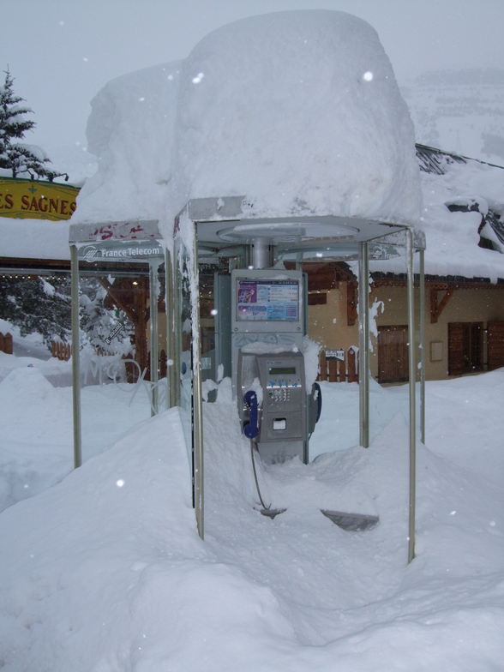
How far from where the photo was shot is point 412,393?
3.85m

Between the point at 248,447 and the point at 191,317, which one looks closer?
the point at 191,317

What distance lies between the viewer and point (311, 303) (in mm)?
10938

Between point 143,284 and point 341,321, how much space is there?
3.82 metres

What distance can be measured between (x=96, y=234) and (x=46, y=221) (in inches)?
198

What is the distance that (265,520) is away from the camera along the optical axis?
13.9 ft

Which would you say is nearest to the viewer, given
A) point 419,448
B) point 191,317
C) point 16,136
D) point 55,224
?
point 191,317

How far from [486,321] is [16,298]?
16497 mm

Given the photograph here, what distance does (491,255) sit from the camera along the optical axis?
1254cm

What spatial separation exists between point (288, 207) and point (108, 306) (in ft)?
30.4

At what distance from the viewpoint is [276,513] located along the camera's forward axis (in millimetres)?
4555

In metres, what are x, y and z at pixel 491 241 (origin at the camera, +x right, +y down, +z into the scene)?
(5.68, -2.24, 13.40)

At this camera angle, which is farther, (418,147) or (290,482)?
(418,147)

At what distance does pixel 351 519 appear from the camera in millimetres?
4523

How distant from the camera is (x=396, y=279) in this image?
1027cm

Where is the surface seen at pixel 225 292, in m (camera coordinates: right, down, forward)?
(-0.25, -0.42, 5.47)

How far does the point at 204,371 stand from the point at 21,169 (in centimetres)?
1599

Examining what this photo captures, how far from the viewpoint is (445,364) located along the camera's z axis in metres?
12.8

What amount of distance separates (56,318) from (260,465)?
64.8ft

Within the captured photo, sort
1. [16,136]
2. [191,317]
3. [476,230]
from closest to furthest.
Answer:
[191,317] → [476,230] → [16,136]

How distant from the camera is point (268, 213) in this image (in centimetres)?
337

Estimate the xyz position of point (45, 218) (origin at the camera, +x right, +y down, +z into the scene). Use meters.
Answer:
(-3.44, -1.96, 9.40)

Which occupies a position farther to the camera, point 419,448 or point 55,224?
point 55,224
